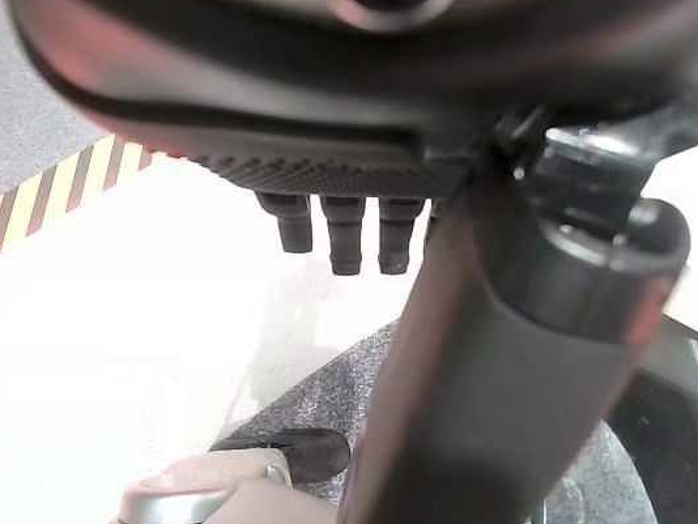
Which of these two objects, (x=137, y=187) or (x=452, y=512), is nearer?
(x=452, y=512)

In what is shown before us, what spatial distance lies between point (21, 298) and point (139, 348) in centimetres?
18.0

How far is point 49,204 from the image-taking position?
63.4cm

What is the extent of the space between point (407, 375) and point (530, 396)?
2.8 cm

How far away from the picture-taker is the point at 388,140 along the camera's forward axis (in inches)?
2.81

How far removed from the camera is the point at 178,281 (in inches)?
24.40

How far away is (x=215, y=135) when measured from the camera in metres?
0.07

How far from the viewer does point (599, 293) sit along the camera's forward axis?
2.28 inches

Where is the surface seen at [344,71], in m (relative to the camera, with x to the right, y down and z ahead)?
(0.000, -0.025, 0.054)

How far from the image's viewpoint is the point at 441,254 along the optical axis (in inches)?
3.16

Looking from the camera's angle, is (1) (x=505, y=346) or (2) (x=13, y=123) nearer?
(1) (x=505, y=346)

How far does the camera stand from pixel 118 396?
0.56m

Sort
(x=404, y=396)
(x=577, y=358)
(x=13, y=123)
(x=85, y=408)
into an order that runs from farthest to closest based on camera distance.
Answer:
(x=13, y=123), (x=85, y=408), (x=404, y=396), (x=577, y=358)

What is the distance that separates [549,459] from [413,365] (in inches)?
1.53

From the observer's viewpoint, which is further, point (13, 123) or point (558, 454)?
point (13, 123)

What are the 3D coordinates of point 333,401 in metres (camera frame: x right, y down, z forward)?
(-0.023, 0.216, 0.590)

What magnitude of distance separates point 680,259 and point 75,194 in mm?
761

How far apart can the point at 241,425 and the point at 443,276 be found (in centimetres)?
56.8

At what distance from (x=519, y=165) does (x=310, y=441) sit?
0.55m

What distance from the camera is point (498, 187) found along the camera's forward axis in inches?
2.55

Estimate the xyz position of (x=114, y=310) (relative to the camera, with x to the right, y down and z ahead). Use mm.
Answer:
(-344, 73, 593)

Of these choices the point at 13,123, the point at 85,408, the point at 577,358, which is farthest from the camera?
the point at 13,123

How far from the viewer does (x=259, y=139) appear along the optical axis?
0.230 feet
